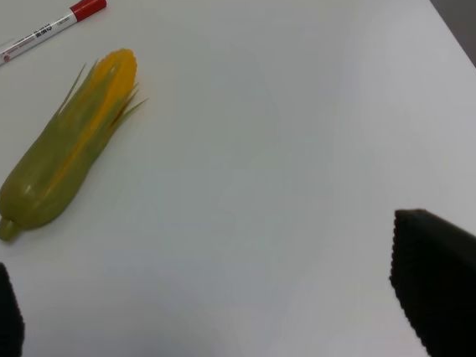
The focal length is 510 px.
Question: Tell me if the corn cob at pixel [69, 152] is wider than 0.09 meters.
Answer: No.

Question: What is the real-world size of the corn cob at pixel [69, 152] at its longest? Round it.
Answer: 0.20 meters.

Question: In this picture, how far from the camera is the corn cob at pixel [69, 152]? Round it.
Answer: 0.43 meters.

